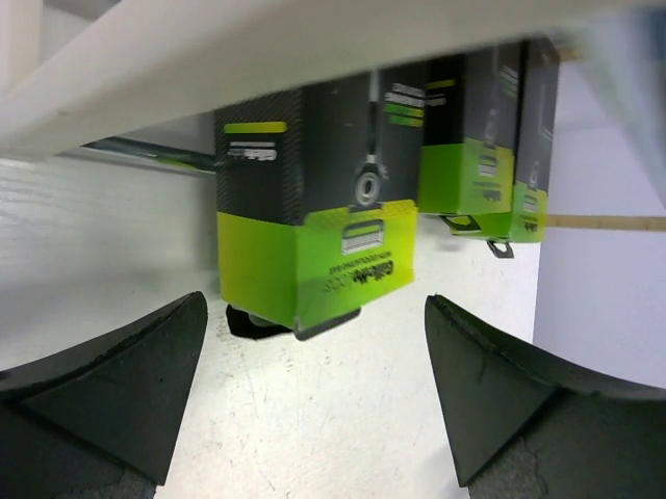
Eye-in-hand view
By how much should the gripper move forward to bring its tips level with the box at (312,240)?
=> 3.0 centimetres
